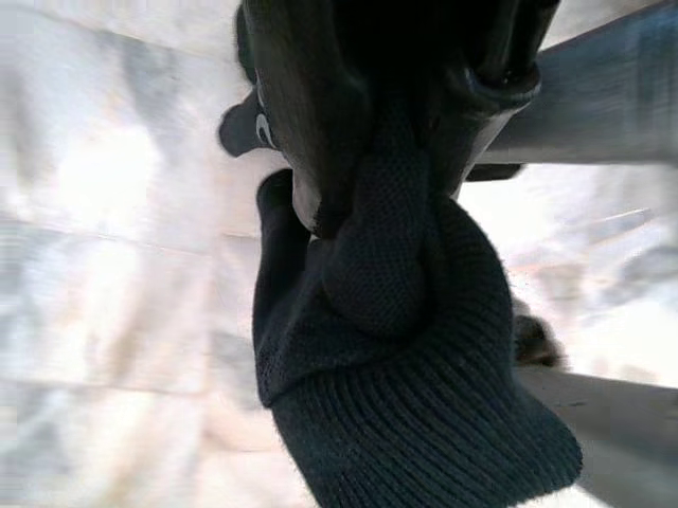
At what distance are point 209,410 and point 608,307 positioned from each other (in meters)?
0.828

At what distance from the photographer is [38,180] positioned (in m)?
0.626

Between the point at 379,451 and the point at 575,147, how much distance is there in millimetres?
219

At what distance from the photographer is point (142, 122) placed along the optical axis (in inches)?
24.84

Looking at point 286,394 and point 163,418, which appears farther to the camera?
point 163,418

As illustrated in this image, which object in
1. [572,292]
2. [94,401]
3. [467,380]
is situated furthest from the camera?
[572,292]

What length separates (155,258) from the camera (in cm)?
68.1

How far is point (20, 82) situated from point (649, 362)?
1.273 metres

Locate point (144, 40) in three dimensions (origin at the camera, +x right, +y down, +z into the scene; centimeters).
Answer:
(-28.1, -31.8, 60.7)

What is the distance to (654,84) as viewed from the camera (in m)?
0.179

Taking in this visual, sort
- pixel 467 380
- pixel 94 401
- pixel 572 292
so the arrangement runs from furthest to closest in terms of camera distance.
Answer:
pixel 572 292
pixel 94 401
pixel 467 380

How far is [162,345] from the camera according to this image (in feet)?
2.345

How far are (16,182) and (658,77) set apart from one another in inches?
29.78

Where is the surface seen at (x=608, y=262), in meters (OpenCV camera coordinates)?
(0.555, 0.004, 0.868)

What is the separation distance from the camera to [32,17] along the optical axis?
576 millimetres

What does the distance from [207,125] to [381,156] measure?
65.8 centimetres

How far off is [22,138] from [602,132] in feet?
2.366

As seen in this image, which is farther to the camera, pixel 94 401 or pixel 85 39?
pixel 94 401

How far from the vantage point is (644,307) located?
898 mm

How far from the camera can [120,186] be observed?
0.647 m

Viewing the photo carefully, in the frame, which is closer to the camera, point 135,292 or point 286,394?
point 286,394

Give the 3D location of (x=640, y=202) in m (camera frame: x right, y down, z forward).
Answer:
(0.610, -0.118, 0.852)

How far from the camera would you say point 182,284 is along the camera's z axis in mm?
698
